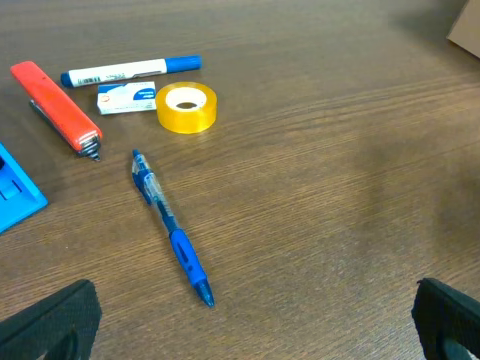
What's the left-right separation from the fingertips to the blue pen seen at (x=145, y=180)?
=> The lateral offset of the blue pen seen at (x=145, y=180) from the gripper fingertips is 8.8 centimetres to the left.
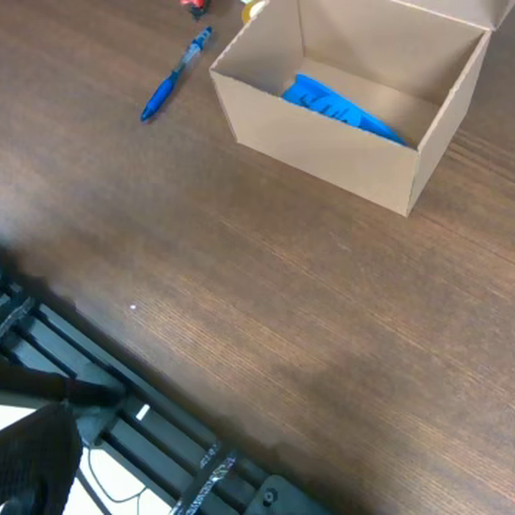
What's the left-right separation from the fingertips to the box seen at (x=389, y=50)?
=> The lateral offset of the box seen at (x=389, y=50) from the gripper fingertips is 8.2 centimetres to the right.
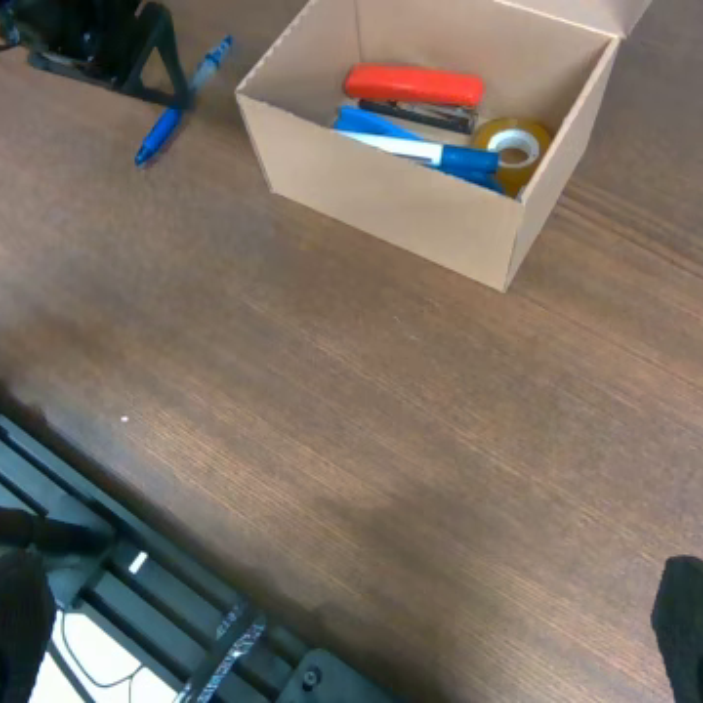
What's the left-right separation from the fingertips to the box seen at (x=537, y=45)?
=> The lateral offset of the box seen at (x=537, y=45) from the gripper fingertips is 11.4 centimetres to the right.
